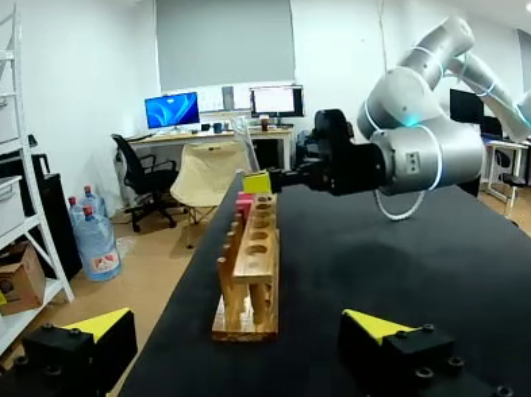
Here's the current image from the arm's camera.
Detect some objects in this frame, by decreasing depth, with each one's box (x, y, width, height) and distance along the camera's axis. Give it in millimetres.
1. computer monitor: [145, 92, 55, 38]; 2877 mm
2. computer monitor: [250, 85, 54, 32]; 2726 mm
3. white desk: [130, 127, 163, 43]; 2375 mm
4. black office chair: [111, 134, 69, 98]; 2241 mm
5. beige chair: [170, 142, 79, 106]; 2109 mm
6. large blue water bottle: [70, 205, 52, 76]; 1606 mm
7. wooden test tube rack: [212, 194, 68, 148]; 268 mm

